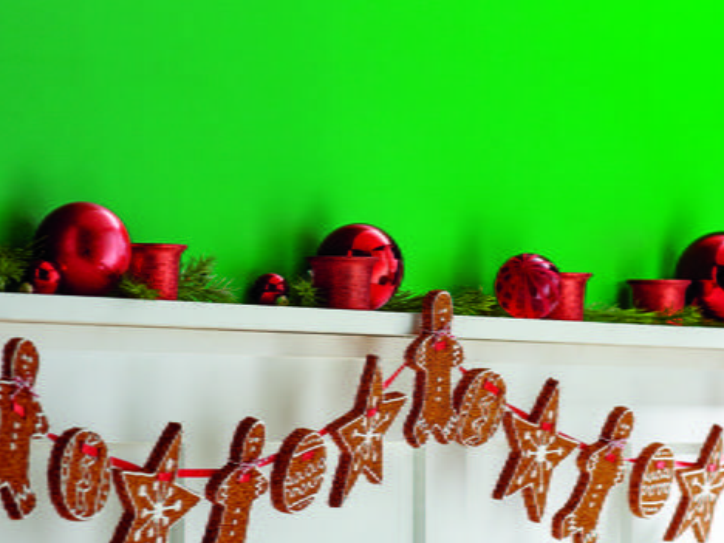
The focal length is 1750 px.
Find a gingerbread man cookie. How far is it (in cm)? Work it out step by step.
Pixel: (8, 430)
Opposite edges: (10, 517), (19, 339)
Apparent size = √((19 − 10)² + (517 − 339)²) = 178 px
Real size ≈ 13.1 cm
Depth = focal length × real size ÷ apparent size = 1750 × 13.1 ÷ 178 = 128.8 cm
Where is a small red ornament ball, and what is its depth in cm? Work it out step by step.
Pixel: (85, 248)
Opposite edges: (56, 209), (113, 283)
Apparent size = √((113 − 56)² + (283 − 209)²) = 93 px
Real size ≈ 7.2 cm
Depth = focal length × real size ÷ apparent size = 1750 × 7.2 ÷ 93 = 135.5 cm
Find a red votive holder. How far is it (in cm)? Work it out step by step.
Pixel: (344, 280)
Opposite edges: (310, 260), (372, 302)
Apparent size = √((372 − 310)² + (302 − 260)²) = 75 px
Real size ≈ 6.1 cm
Depth = focal length × real size ÷ apparent size = 1750 × 6.1 ÷ 75 = 142.3 cm
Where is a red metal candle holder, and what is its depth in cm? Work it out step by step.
Pixel: (157, 266)
Opposite edges: (141, 243), (175, 299)
Apparent size = √((175 − 141)² + (299 − 243)²) = 66 px
Real size ≈ 5.1 cm
Depth = focal length × real size ÷ apparent size = 1750 × 5.1 ÷ 66 = 135.2 cm
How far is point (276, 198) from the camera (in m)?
1.49
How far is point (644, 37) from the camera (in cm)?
168.2
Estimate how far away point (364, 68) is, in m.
1.53
